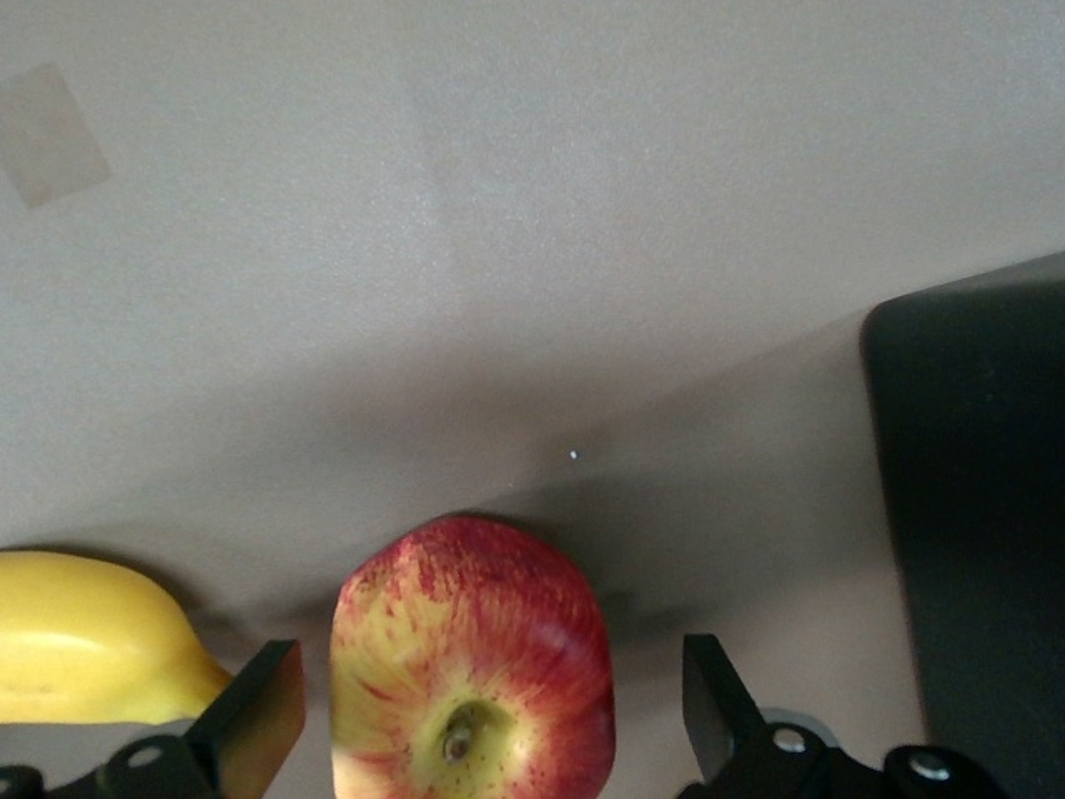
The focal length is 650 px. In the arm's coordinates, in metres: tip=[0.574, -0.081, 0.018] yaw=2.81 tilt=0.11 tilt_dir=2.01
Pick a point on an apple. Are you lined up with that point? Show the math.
Apple: at (470, 666)
Spot straight below the gripper: (497, 650)
Offset right in the picture ≈ -0.005 m
Offset up in the picture ≈ 0.014 m (measured in the arm's xy plane; from this camera angle, the point appears below the landing spot)
Picture right, in the arm's axes = (cos(yaw), sin(yaw)) = (cos(2.81), sin(2.81)) = (-0.946, 0.326)
Picture up, in the arm's axes = (-sin(yaw), cos(yaw)) = (-0.326, -0.946)
Move = offset right * picture right + offset up * picture up = -0.005 * (-0.946, 0.326) + 0.014 * (-0.326, -0.946) = (0.000, -0.015) m
New position = tip + move = (0.574, -0.081) + (0.000, -0.015) = (0.574, -0.096) m
Distance to move = sqrt(0.000^2 + (-0.015)^2) = 0.015 m
Lined up (within 0.02 m)? 0.015 < 0.02, so yes
